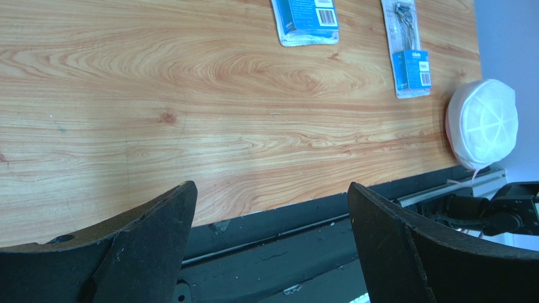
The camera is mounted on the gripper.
Question: How far forward of the tool tip is the box near (410, 60), along the tool axis? Reply in plain English.
Answer: 354 mm ahead.

Question: From the wrist camera, does the box near (410, 60) show up left or right of the gripper? Reply in plain English.
Answer: My answer: right.

